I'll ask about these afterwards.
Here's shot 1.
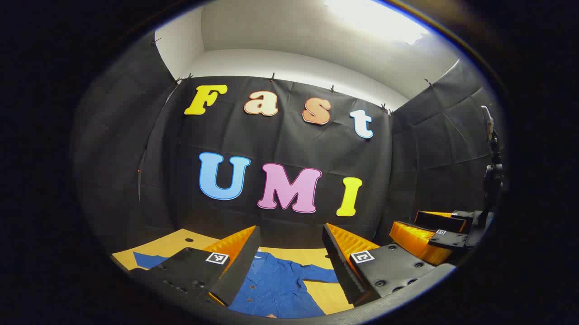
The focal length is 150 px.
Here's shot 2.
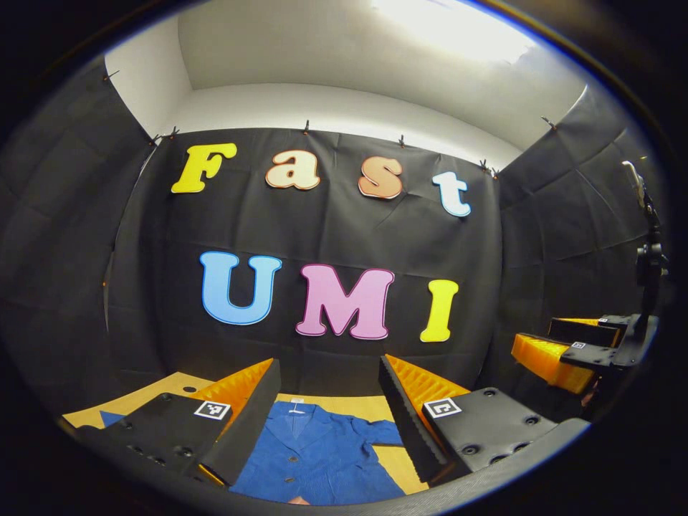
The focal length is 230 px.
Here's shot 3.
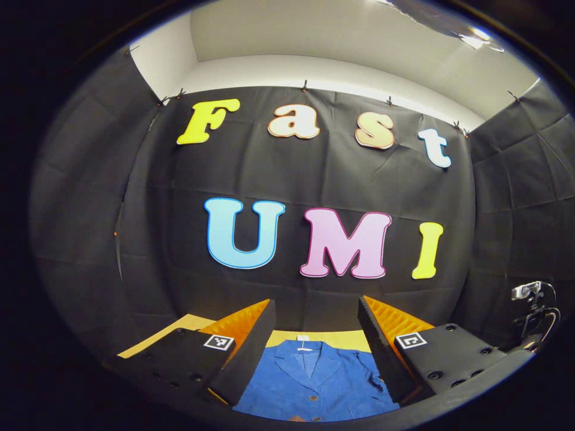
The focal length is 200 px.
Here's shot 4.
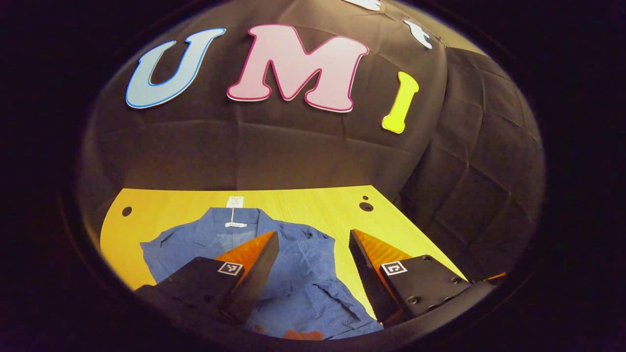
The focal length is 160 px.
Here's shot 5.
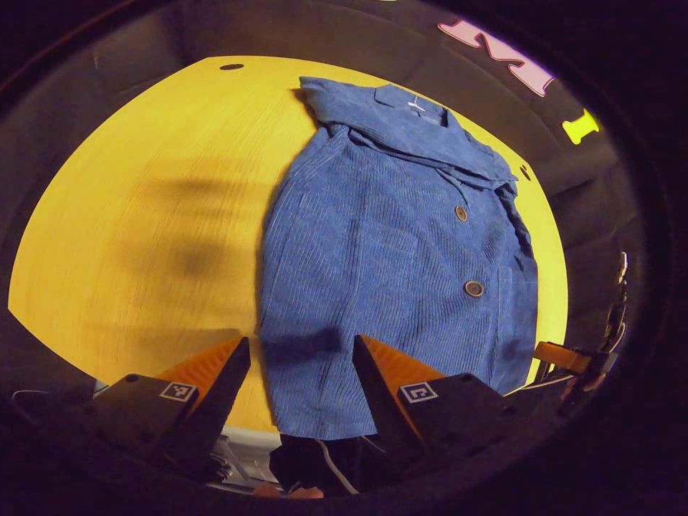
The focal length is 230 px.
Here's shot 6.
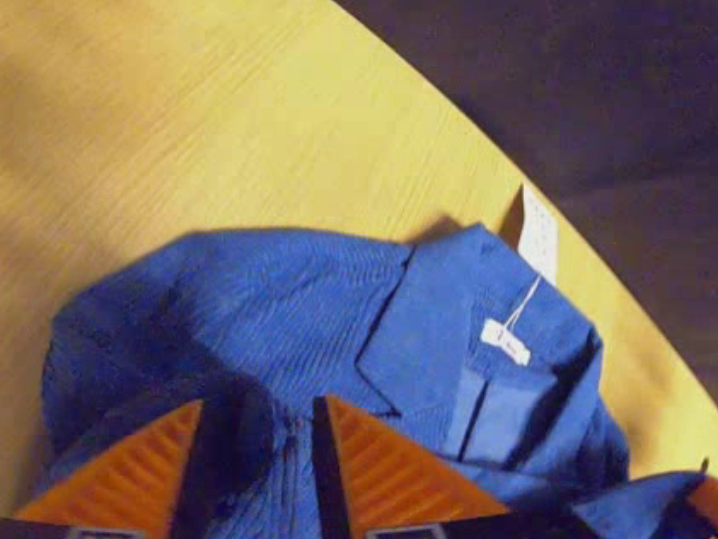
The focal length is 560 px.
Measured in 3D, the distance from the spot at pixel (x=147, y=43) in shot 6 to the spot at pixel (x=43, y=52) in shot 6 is 6.6 cm.
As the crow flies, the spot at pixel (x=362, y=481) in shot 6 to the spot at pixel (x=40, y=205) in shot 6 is 21.9 cm.
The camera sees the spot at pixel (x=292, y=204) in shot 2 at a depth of 87.1 cm.
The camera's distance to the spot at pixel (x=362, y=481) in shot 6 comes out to 10.4 cm.
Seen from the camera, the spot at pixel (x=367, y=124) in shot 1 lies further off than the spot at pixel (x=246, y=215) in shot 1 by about 13.6 cm.
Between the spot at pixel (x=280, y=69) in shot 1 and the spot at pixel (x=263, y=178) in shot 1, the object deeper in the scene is the spot at pixel (x=280, y=69) in shot 1.
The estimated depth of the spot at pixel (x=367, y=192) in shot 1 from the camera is 90.7 cm.
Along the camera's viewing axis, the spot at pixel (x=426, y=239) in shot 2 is 92.5 cm out.
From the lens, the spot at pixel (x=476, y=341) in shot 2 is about 89.6 cm away.
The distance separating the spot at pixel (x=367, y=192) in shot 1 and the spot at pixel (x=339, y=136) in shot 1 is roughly 49.8 cm.
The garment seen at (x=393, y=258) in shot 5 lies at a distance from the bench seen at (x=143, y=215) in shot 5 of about 23.0 cm.
